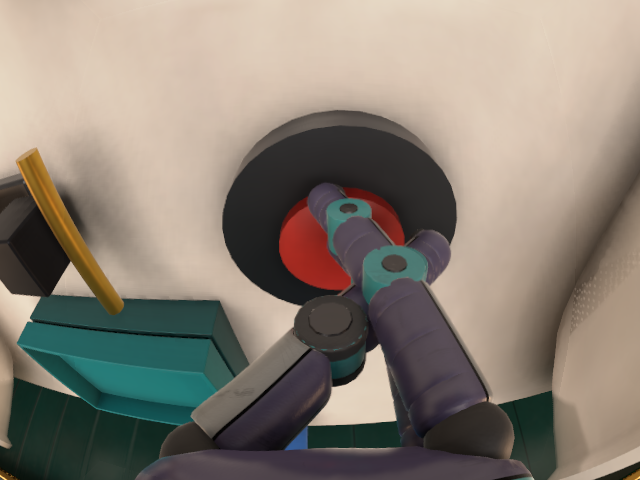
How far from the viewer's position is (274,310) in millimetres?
216

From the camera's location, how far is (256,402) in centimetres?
5.6

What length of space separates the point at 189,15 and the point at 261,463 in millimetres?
138

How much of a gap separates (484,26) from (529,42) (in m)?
0.02

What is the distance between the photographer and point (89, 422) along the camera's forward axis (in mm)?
742

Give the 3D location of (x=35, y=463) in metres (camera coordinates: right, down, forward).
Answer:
(-0.932, 0.732, 0.589)

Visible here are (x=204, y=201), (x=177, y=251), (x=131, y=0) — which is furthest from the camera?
(x=177, y=251)

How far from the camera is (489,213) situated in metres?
0.16

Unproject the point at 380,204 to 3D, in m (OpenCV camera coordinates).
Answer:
(0.024, -0.014, 0.129)

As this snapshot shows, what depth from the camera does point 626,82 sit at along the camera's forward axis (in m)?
0.10

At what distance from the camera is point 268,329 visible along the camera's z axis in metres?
0.23

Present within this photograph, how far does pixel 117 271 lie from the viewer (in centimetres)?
19.2

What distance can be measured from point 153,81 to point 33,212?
9.0 centimetres

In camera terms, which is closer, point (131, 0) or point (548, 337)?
point (131, 0)

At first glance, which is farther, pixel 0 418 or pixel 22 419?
pixel 22 419

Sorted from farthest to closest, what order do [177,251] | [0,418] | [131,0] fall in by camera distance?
1. [0,418]
2. [177,251]
3. [131,0]

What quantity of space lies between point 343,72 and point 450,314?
0.602ft

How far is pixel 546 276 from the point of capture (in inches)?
7.85

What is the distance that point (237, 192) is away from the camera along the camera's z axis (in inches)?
5.20

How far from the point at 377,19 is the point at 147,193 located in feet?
0.44

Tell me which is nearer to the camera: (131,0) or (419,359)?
(419,359)

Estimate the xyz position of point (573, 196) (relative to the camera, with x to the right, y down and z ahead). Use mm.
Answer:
(151, -26, 152)

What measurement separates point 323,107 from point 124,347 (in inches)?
7.36
